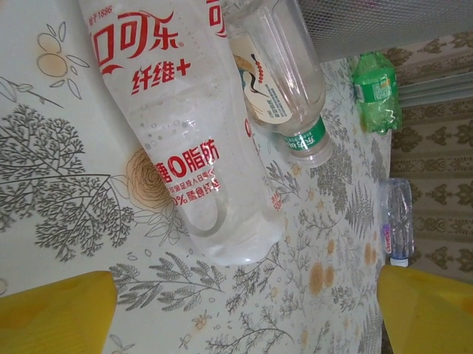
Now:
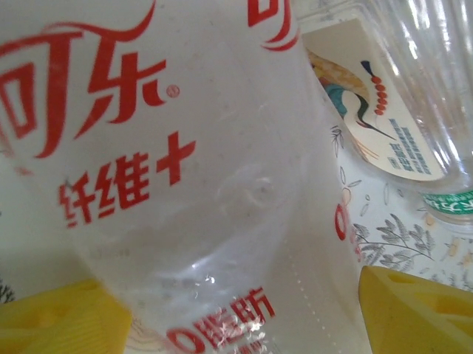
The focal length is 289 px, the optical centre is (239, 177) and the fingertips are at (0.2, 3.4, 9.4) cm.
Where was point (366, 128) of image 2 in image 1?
[255, 93]
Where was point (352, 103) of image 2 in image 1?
[248, 78]
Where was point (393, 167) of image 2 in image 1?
[270, 117]
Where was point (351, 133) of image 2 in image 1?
[248, 99]
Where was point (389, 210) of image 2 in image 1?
[272, 157]
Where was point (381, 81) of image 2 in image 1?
[260, 63]
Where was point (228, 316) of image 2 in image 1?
[198, 152]
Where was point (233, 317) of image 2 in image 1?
[200, 153]
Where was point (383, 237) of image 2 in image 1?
[270, 173]
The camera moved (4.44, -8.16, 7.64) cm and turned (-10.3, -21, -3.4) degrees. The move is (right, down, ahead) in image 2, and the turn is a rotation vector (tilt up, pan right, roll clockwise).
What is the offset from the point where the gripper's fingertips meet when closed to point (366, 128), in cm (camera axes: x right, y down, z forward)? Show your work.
In image 1: (255, 93)
Lens distortion: small
Corrected for the turn = (255, 93) rotated by (10.3, 21, 3.4) degrees = (383, 25)
Shift in y = 25 − 128 = -103 px
Pixels from centre = 25 − 177 = -152 px
Depth = (focal length × move down − pixels from centre × move ahead) ÷ shift = (289 × (-8.16) − (-152) × 7.64) ÷ (-103) = (-2358.24 − (-1161.28)) ÷ (-103) = -1196.96 ÷ (-103) = 11.6 cm
Right of the camera = (x − centre x) × depth ÷ focal length = (366 − 239) × 11.6 ÷ 289 = 5.1 cm
Down from the camera = (y − centre y) × depth ÷ focal length = (128 − 177) × 11.6 ÷ 289 = -2.0 cm
Offset = (right, down, depth) − fingertips = (5.1, -2.0, 11.6) − (0.2, 3.4, 9.4) = (4.9, -5.4, 2.2) cm
Would the fingertips close on that exact spot? no
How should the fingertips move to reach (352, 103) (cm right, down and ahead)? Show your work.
In image 1: (248, 78)
Lens distortion: small
Corrected for the turn = (248, 78) rotated by (10.3, 21, 3.4) degrees = (376, 6)
Shift in y = 6 − 103 = -97 px
Pixels from centre = 6 − 177 = -171 px
Depth = (focal length × move down − pixels from centre × move ahead) ÷ shift = (289 × (-8.16) − (-171) × 7.64) ÷ (-97) = (-2358.24 − (-1306.44)) ÷ (-97) = -1051.8 ÷ (-97) = 10.8 cm
Right of the camera = (x − centre x) × depth ÷ focal length = (352 − 239) × 10.8 ÷ 289 = 4.2 cm
Down from the camera = (y − centre y) × depth ÷ focal length = (103 − 177) × 10.8 ÷ 289 = -2.8 cm
Offset = (right, down, depth) − fingertips = (4.2, -2.8, 10.8) − (0.2, 3.4, 9.4) = (4.0, -6.2, 1.4) cm
Would the fingertips close on that exact spot? no
